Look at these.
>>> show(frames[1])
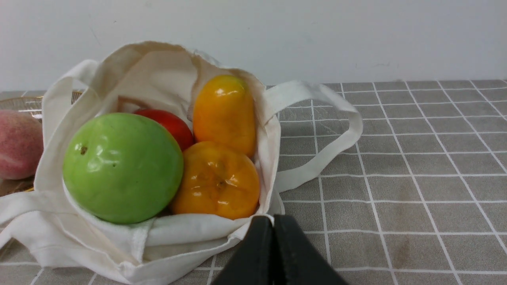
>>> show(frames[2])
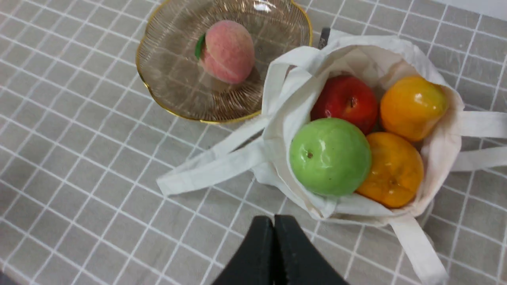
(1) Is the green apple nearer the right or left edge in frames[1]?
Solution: left
